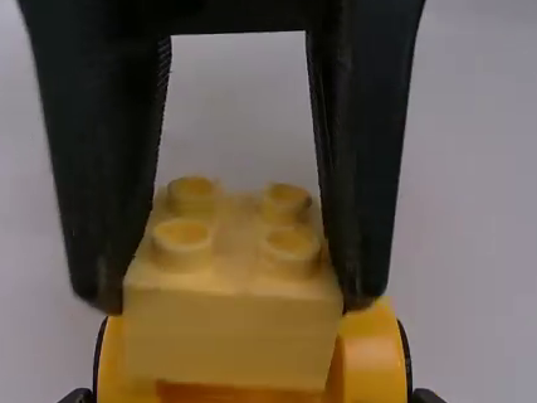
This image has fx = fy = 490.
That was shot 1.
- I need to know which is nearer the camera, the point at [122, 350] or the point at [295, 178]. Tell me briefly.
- Going with the point at [122, 350].
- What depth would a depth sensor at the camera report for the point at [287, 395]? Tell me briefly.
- The point at [287, 395] sits about 8.5 centimetres away.
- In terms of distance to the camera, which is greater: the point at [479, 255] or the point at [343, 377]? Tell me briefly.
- It's the point at [479, 255].
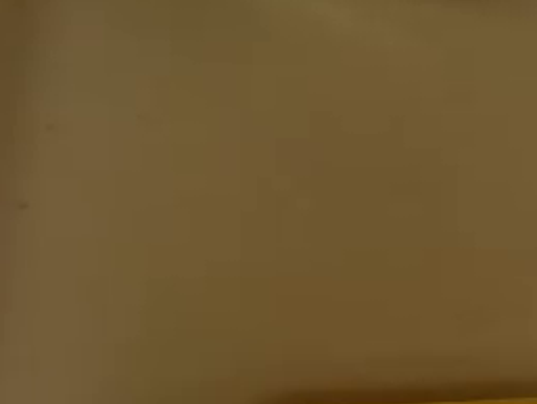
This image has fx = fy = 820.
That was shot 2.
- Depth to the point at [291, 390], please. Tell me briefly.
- Roughly 9.6 centimetres from the viewpoint.
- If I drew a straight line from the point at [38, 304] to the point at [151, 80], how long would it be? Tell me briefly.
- Approximately 2.9 centimetres.
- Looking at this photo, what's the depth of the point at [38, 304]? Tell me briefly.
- Somewhere near 9.7 centimetres.
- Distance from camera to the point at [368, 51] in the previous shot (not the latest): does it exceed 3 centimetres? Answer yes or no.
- yes
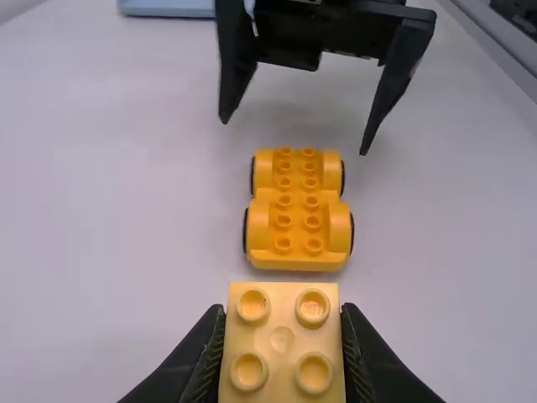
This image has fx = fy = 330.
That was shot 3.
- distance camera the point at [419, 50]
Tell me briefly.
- Around 19.1 centimetres.
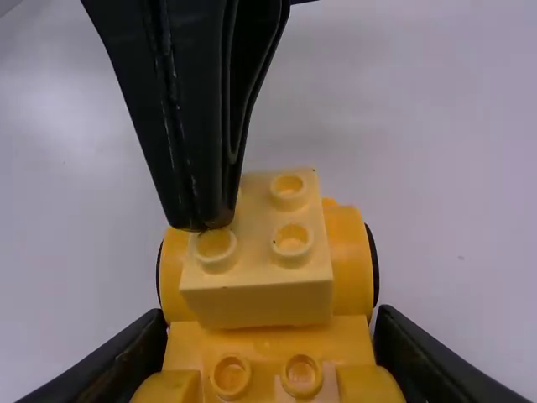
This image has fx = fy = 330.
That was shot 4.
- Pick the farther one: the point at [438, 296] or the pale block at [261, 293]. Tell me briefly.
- That would be the point at [438, 296].
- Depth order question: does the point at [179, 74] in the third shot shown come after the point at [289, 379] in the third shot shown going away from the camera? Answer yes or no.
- yes
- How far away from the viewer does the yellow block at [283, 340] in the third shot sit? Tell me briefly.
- The yellow block at [283, 340] in the third shot sits about 8.7 centimetres away.
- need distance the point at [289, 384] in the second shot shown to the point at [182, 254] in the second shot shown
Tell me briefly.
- Roughly 2.0 centimetres.
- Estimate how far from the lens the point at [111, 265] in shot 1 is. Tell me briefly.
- Its depth is about 6.5 centimetres.
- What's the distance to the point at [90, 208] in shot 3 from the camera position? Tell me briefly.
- Looks like 21.8 centimetres.
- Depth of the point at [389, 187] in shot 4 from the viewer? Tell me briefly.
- The depth is 13.8 centimetres.
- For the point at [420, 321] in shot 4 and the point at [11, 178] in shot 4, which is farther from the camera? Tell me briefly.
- I think the point at [11, 178] in shot 4.
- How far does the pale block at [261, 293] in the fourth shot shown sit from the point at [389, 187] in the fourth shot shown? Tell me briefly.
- They're about 8.8 centimetres apart.
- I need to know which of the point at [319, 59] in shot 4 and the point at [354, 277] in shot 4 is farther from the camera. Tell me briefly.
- The point at [319, 59] in shot 4 is farther.
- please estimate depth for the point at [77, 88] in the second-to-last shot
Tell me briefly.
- It's 33.3 centimetres away.
